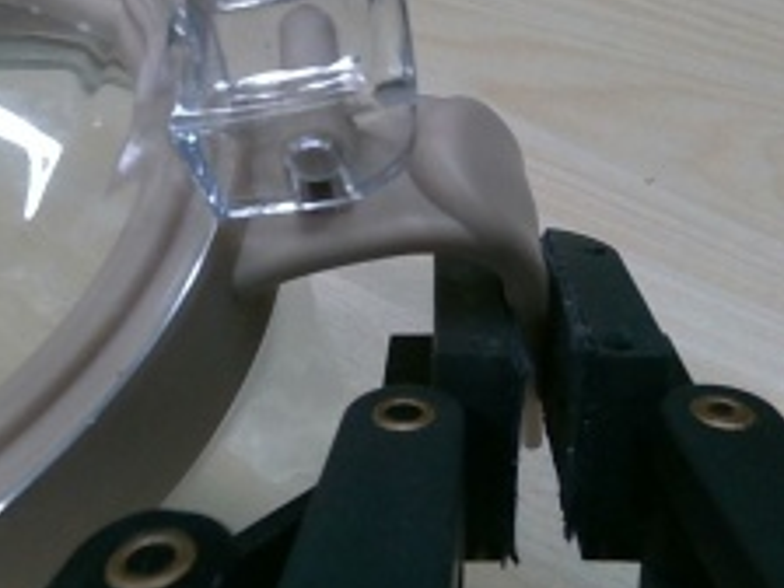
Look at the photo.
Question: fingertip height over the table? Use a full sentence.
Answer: The tool tip's height over the table is 52 mm.

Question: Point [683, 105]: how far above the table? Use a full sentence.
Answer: Relative to the table, the height of point [683, 105] is 0 mm.

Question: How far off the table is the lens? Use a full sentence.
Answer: The lens's height over the table is 148 mm.

